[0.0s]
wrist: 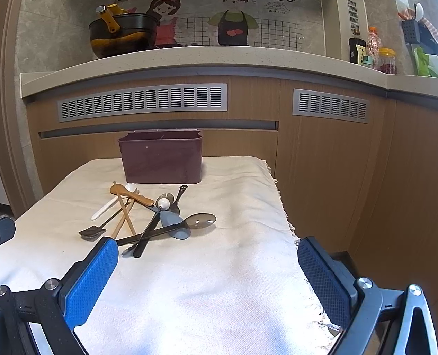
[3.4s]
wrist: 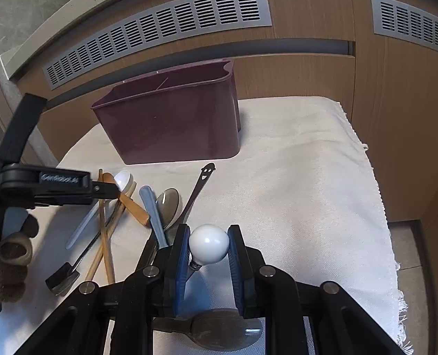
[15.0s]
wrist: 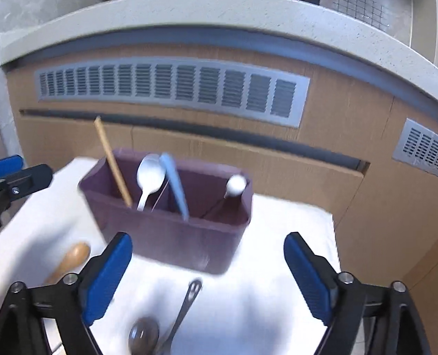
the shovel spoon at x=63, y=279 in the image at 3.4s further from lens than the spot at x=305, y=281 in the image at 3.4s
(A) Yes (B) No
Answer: A
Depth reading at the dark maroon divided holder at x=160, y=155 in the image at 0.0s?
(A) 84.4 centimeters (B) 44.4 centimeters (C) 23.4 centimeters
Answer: B
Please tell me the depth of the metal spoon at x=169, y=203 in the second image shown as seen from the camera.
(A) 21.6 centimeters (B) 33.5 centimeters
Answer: A
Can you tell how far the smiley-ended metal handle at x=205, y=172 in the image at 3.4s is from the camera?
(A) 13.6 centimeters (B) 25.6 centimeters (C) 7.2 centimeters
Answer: B
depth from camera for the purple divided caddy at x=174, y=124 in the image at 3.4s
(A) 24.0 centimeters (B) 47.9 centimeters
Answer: A
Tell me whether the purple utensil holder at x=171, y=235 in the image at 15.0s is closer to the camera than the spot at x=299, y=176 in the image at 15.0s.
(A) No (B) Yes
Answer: B
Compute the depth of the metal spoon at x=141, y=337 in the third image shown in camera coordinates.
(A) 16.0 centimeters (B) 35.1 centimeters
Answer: A
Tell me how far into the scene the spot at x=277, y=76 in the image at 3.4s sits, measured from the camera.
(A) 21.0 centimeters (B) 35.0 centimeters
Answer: B
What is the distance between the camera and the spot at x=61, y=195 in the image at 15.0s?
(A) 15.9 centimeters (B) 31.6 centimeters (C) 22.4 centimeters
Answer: B
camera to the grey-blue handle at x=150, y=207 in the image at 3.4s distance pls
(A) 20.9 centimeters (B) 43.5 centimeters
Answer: A
